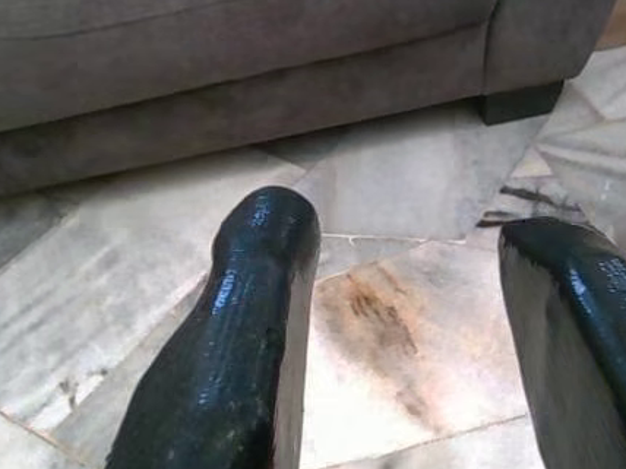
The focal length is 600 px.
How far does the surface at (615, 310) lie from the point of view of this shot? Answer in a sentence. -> I'd estimate 66 mm.
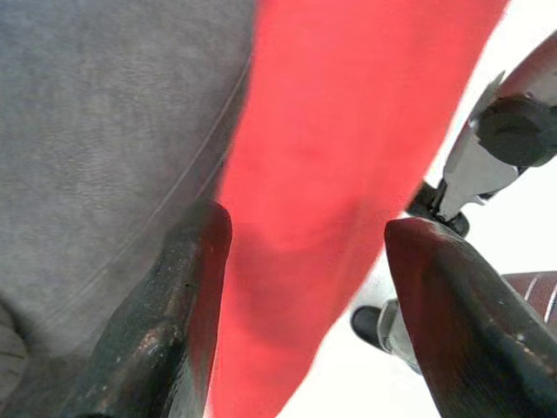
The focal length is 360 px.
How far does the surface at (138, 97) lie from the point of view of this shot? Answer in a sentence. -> I'd estimate 327 mm.
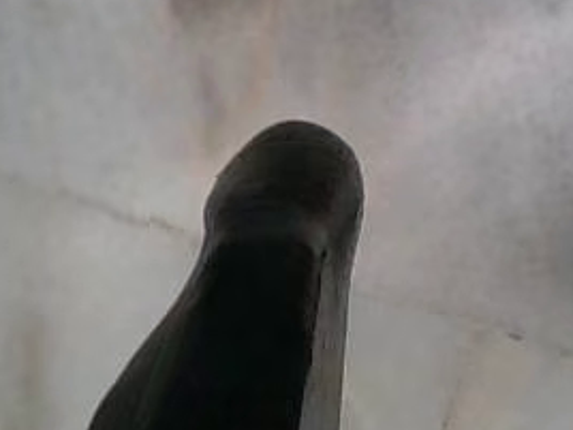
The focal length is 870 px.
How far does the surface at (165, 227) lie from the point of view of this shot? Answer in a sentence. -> I'd estimate 687 mm.
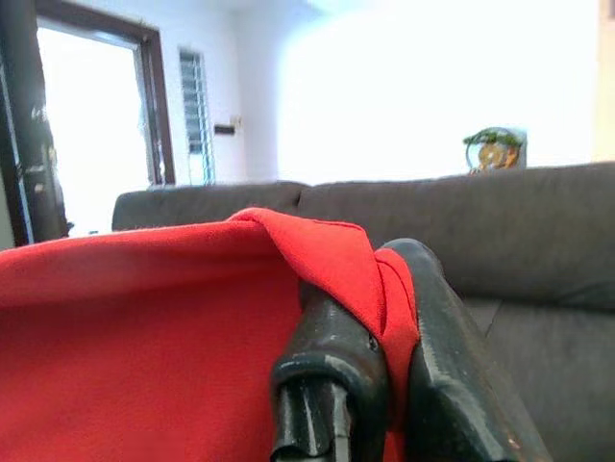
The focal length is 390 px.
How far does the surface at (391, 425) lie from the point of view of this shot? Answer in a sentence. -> I'd estimate 60 mm.
